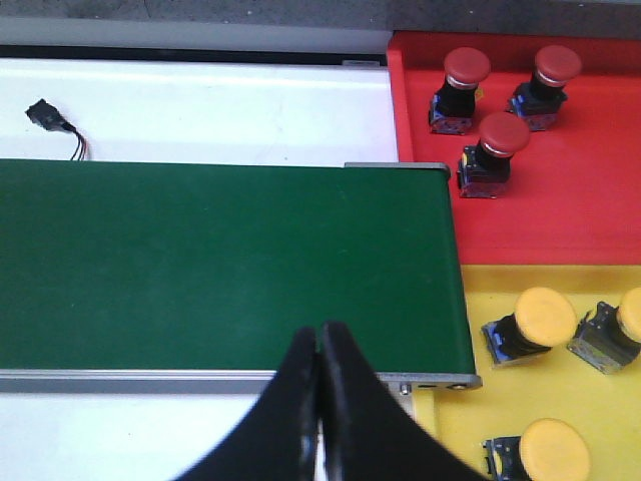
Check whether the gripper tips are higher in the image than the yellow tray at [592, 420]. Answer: yes
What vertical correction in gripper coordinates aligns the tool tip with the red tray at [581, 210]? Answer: down by 0.065 metres
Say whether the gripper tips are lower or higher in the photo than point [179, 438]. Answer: higher
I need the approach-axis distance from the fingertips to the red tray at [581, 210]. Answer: around 0.312 metres
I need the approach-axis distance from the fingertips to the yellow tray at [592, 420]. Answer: around 0.184 metres
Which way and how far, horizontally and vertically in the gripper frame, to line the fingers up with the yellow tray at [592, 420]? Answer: right by 0.189 metres, down by 0.177 metres
